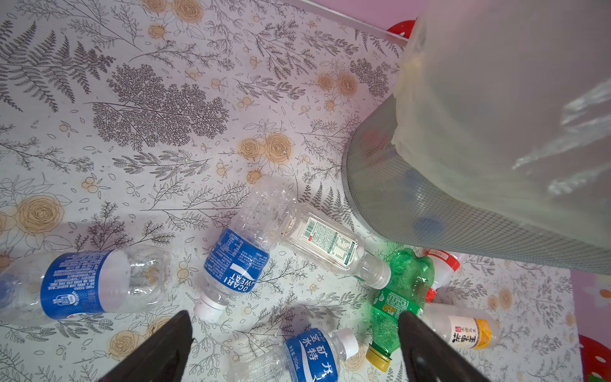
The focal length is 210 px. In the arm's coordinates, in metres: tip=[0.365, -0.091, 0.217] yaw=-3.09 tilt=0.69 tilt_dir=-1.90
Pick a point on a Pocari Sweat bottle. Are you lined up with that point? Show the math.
Pocari Sweat bottle: at (238, 258)
Where the gripper would land if lowered vertically: (254, 273)
Error right in the picture ≈ -0.018 m
Error up in the picture ≈ 0.017 m
Picture right, in the arm's axes = (cos(yaw), sin(yaw)) = (cos(-3.09), sin(-3.09)) = (-0.999, -0.052)
Picture up, in the arm's axes = (-sin(yaw), cos(yaw)) = (0.052, -0.999)
Move = error right * picture right + error up * picture up = -0.018 * (-0.999, -0.052) + 0.017 * (0.052, -0.999) = (0.019, -0.016) m
Goal = tip + move = (0.365, -0.091) + (0.019, -0.016) = (0.384, -0.107) m
Distance to move = sqrt(0.019^2 + (-0.016)^2) = 0.025 m
Lined up (within 0.02 m)? 0.025 >= 0.02, so no
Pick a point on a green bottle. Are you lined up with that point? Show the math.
Green bottle: at (402, 296)
Where the gripper would land if lowered vertically: (254, 273)
Error right in the picture ≈ 0.206 m
Error up in the picture ≈ -0.041 m
Picture right, in the arm's axes = (cos(yaw), sin(yaw)) = (cos(-3.09), sin(-3.09)) = (-0.999, -0.052)
Picture up, in the arm's axes = (-sin(yaw), cos(yaw)) = (0.052, -0.999)
Move = error right * picture right + error up * picture up = 0.206 * (-0.999, -0.052) + (-0.041) * (0.052, -0.999) = (-0.208, 0.030) m
Goal = tip + move = (0.365, -0.091) + (-0.208, 0.030) = (0.157, -0.061) m
Distance to move = sqrt((-0.208)^2 + 0.030^2) = 0.210 m
Lined up (within 0.02 m)? 0.210 >= 0.02, so no
